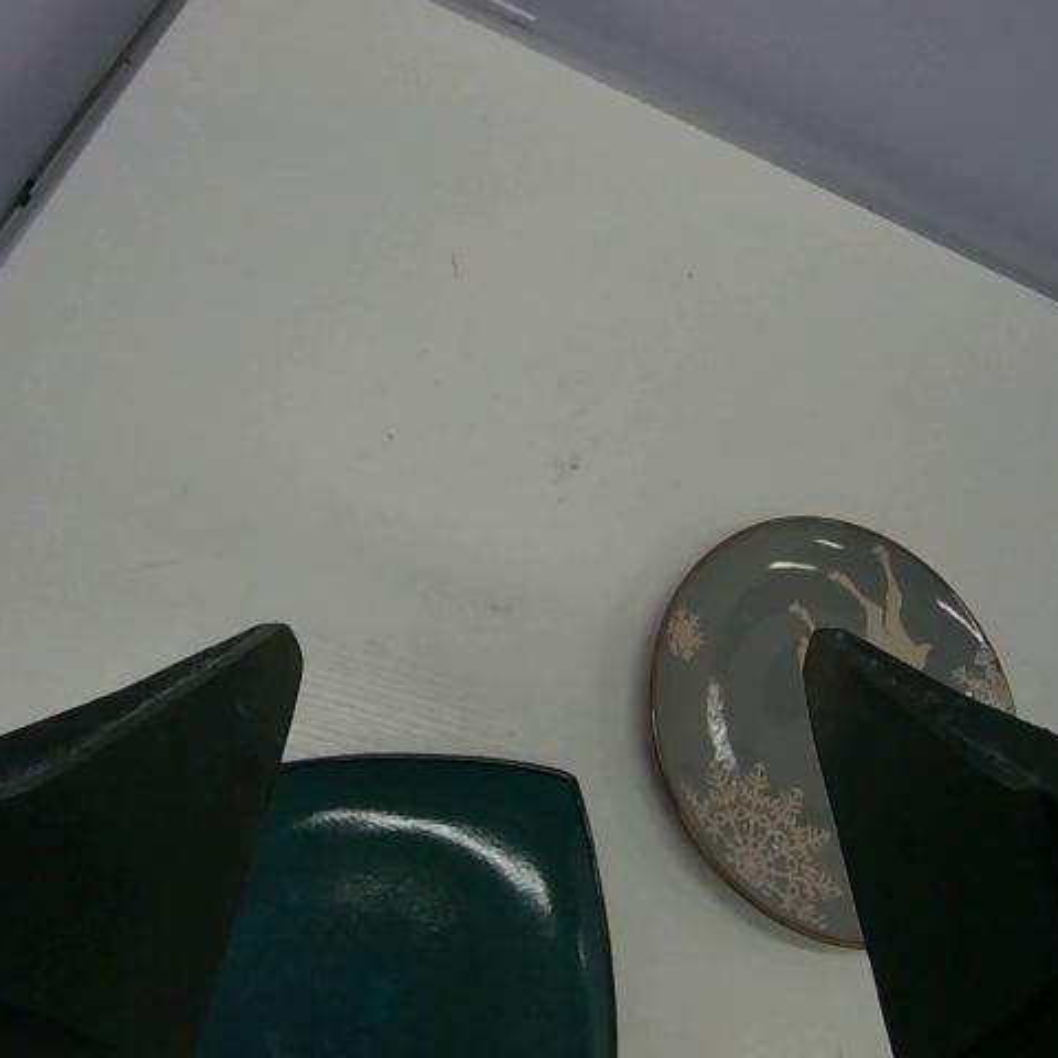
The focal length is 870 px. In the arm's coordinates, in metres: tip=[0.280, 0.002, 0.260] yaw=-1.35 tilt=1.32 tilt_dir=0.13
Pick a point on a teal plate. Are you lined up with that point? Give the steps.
Teal plate: pixel (406, 871)
Going straight down, the gripper lands at: (388, 803)
Offset right in the picture ≈ 0.010 m
Offset up in the picture ≈ -0.026 m
Picture right, in the arm's axes = (cos(yaw), sin(yaw)) = (cos(-1.35), sin(-1.35)) = (0.219, -0.976)
Picture up, in the arm's axes = (-sin(yaw), cos(yaw)) = (0.976, 0.219)
Move = offset right · picture right + offset up · picture up = 0.010 · (0.219, -0.976) + (-0.026) · (0.976, 0.219) = (-0.023, -0.015) m
Goal = tip + move = (0.280, 0.002) + (-0.023, -0.015) = (0.257, -0.013) m
Length of the move = √((-0.023)² + (-0.015)²) = 0.027 m
Lined up (within 0.02 m)? 0.027 ≥ 0.02, so no
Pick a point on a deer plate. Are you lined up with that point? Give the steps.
Deer plate: pixel (761, 717)
Going straight down, the gripper lands at: (388, 803)
Offset right in the picture ≈ 0.180 m
Offset up in the picture ≈ 0.051 m
Picture right, in the arm's axes = (cos(yaw), sin(yaw)) = (cos(-1.35), sin(-1.35)) = (0.219, -0.976)
Picture up, in the arm's axes = (-sin(yaw), cos(yaw)) = (0.976, 0.219)
Move = offset right · picture right + offset up · picture up = 0.180 · (0.219, -0.976) + 0.051 · (0.976, 0.219) = (0.089, -0.165) m
Goal = tip + move = (0.280, 0.002) + (0.089, -0.165) = (0.369, -0.163) m
Length of the move = √(0.089² + (-0.165)²) = 0.187 m
Lined up (within 0.02 m)? 0.187 ≥ 0.02, so no
